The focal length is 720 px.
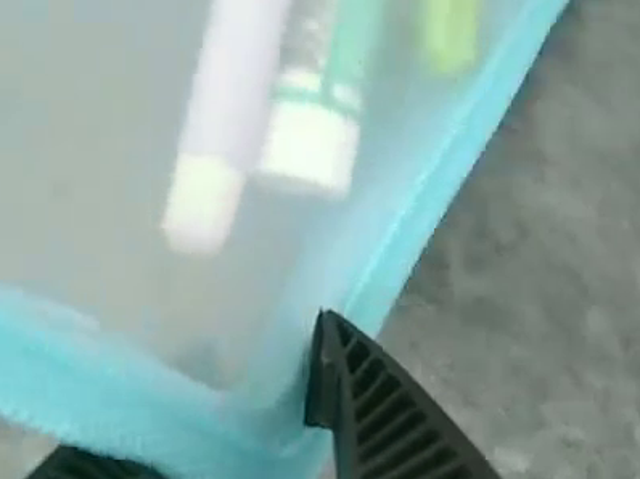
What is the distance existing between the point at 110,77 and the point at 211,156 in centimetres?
2.5

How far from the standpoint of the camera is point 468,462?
3.80 inches

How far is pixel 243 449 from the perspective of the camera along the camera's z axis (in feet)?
0.373

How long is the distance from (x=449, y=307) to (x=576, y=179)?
44 mm

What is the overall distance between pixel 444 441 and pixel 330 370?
0.93 inches

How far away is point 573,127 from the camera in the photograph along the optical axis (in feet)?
0.579

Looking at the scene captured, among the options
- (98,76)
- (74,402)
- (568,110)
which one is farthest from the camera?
(568,110)

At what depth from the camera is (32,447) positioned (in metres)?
0.172

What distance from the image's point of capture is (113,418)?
98mm

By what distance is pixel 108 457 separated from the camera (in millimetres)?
98

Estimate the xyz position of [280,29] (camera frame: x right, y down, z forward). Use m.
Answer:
(-0.009, -0.046, 0.161)

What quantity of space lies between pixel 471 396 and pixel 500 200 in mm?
49

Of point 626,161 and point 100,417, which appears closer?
point 100,417

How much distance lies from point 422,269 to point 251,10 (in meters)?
0.072

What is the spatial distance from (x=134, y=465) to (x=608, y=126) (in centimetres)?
13.7

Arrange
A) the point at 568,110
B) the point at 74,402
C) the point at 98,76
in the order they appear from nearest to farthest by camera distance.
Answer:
1. the point at 74,402
2. the point at 98,76
3. the point at 568,110

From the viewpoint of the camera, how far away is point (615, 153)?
0.584 feet

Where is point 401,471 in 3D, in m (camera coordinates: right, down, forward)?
(0.011, 0.031, 0.096)

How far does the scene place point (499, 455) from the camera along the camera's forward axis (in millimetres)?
183

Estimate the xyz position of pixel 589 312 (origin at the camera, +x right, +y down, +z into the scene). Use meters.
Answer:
(0.067, 0.018, 0.182)

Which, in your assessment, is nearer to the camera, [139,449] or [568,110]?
[139,449]

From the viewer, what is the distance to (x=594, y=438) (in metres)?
0.185

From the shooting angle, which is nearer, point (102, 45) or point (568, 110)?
point (102, 45)
